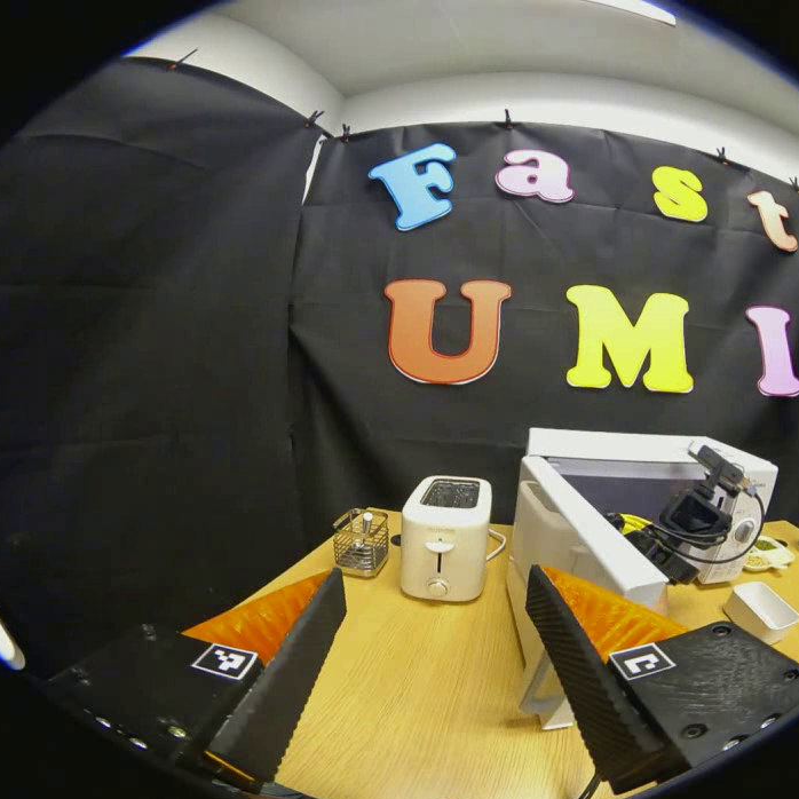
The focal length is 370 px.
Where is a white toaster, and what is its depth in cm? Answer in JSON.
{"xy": [447, 507], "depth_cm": 47.2}
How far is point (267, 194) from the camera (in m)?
0.67
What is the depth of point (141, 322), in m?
0.50
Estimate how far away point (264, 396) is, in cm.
76.2
